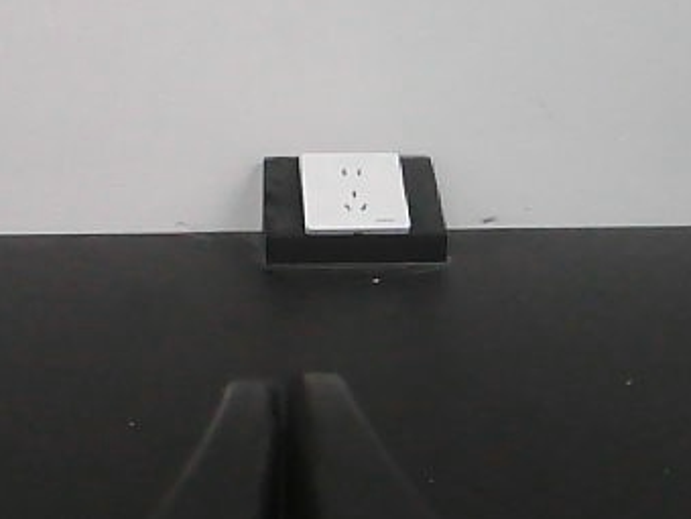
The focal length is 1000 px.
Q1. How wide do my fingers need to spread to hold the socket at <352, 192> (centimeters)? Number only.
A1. 8.4

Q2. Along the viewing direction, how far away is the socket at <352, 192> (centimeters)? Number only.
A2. 82.4

